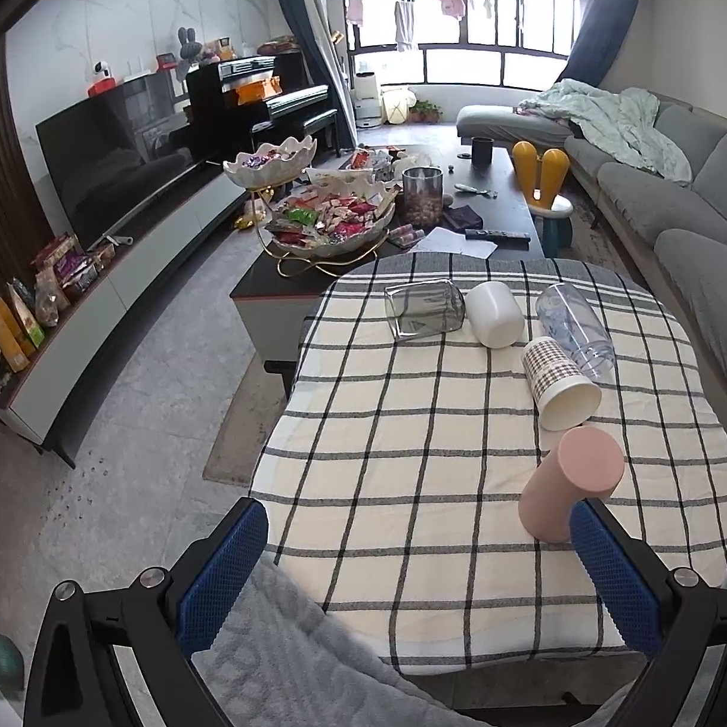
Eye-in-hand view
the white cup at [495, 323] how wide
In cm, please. approx. 6.6 cm
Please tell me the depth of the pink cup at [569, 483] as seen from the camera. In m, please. approx. 0.244 m
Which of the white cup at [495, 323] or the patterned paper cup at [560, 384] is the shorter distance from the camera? the patterned paper cup
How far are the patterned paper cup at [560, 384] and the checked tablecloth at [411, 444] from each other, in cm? approx. 16.6 cm
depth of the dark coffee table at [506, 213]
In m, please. approx. 0.911 m
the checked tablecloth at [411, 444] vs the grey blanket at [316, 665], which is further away the checked tablecloth
